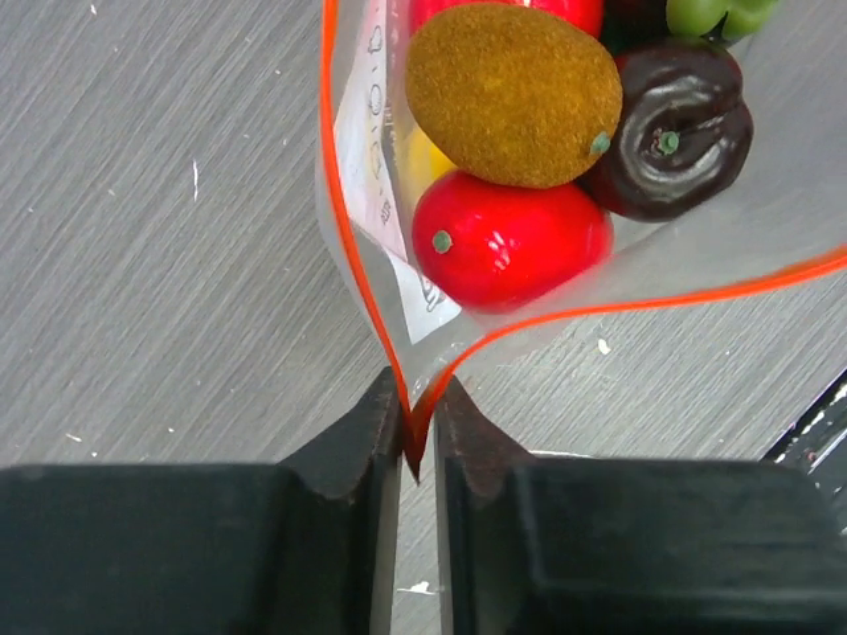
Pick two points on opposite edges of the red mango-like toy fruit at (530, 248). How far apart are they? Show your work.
Actual size ≈ 7.0 cm
Endpoints: (412, 235), (604, 257)
Apparent size = √((604 - 412)² + (257 - 235)²) = 193 px
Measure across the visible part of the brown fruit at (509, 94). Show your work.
Actual size ≈ 6.6 cm
Endpoints: (405, 82), (619, 108)
Apparent size = √((619 - 405)² + (108 - 82)²) = 216 px
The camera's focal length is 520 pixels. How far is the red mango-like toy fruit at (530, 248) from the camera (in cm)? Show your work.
Distance = focal length × actual size / apparent size = 520 × 7.0 / 193 = 18.9 cm
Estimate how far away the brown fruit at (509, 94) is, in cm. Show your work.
Distance = focal length × actual size / apparent size = 520 × 6.6 / 216 = 15.9 cm
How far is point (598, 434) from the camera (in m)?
0.313
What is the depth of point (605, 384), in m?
0.311
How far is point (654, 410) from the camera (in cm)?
31.0
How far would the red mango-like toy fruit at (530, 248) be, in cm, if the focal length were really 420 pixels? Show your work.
Distance = focal length × actual size / apparent size = 420 × 7.0 / 193 = 15.2 cm
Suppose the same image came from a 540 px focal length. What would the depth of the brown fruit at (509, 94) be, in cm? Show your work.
Distance = focal length × actual size / apparent size = 540 × 6.6 / 216 = 16.5 cm
